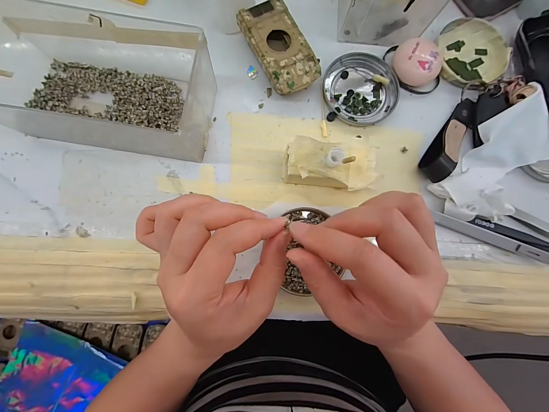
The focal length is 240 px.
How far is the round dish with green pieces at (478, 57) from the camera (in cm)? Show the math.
Edges: (438, 48), (510, 48)
Physical size ≈ 8.1 cm
Size in pixels = 510 − 438 = 72 px
Depth = focal length × physical size ÷ size in pixels = 240 × 8.1 ÷ 72 = 27.0 cm
